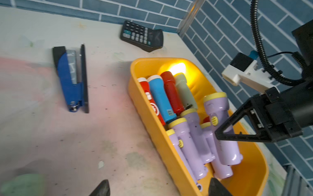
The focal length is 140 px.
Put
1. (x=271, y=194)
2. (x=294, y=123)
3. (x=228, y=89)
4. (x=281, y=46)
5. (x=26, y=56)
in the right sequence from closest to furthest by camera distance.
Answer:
1. (x=294, y=123)
2. (x=26, y=56)
3. (x=271, y=194)
4. (x=281, y=46)
5. (x=228, y=89)

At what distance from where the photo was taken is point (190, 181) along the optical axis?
8.22 inches

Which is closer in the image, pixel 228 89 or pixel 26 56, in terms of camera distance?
pixel 26 56

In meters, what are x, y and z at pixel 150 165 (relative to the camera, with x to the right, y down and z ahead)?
(-0.013, 0.123, 0.269)

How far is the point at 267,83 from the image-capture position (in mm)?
219

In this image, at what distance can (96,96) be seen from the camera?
0.986 ft

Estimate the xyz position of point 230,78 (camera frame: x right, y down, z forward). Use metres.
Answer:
(0.128, -0.032, 0.240)

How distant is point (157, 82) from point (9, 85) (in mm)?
268

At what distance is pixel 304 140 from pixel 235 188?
38.4 cm

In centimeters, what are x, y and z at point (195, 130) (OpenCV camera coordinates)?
(8.9, 6.9, 31.4)

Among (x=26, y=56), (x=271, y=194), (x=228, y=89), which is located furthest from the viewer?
(x=228, y=89)

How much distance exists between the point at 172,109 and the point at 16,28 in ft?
1.24

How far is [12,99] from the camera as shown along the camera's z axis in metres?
0.23

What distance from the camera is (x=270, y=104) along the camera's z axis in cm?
18.7

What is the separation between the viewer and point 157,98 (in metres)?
0.32

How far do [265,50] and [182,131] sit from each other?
1.492 feet

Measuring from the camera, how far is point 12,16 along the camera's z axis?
32.1 cm

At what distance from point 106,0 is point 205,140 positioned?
1.593 ft

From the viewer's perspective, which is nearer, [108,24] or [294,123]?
[294,123]

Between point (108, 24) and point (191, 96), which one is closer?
point (191, 96)

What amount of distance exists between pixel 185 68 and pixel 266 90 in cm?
25.8

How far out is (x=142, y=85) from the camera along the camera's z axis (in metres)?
0.30

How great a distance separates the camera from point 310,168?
1.546ft
